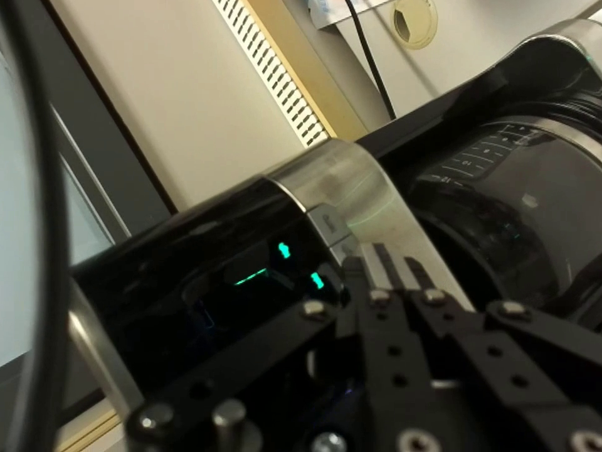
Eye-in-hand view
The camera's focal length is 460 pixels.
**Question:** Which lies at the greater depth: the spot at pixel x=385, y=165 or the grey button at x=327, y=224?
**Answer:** the spot at pixel x=385, y=165

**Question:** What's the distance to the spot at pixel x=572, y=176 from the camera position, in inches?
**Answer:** 10.6 in

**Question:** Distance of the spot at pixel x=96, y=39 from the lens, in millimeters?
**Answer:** 584 mm

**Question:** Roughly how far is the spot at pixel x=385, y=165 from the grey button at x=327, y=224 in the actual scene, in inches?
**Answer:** 5.0 in

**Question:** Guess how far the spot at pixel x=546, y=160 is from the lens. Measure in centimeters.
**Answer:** 27.6 cm

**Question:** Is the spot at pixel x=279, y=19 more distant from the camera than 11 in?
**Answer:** yes

